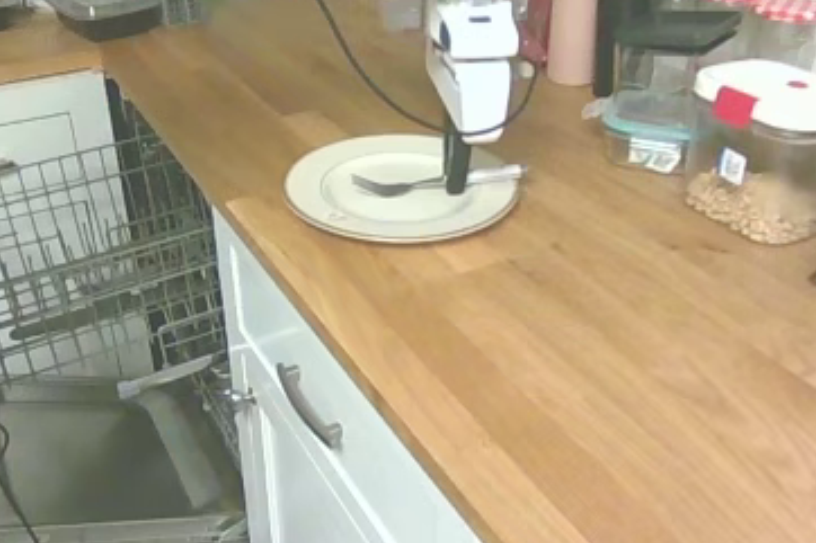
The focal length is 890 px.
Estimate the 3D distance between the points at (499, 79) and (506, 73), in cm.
0.9
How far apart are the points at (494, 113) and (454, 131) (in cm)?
9.5
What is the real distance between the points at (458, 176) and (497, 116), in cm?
14.0
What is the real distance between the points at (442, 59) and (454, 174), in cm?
12.3
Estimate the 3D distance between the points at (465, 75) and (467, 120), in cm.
4.2
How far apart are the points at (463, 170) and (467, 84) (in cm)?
15.5
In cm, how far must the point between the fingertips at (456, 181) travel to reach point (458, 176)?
1.6
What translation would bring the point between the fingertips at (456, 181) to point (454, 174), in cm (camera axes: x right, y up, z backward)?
-0.4, 0.7, 1.8
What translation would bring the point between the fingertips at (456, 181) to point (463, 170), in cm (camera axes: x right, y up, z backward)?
0.6, 1.1, 2.0
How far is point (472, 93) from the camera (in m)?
0.817
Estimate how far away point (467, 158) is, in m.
0.943
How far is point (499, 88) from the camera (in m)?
0.820
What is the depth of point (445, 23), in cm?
82.5
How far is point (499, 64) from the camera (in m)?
0.819
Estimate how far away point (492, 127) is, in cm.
83.3
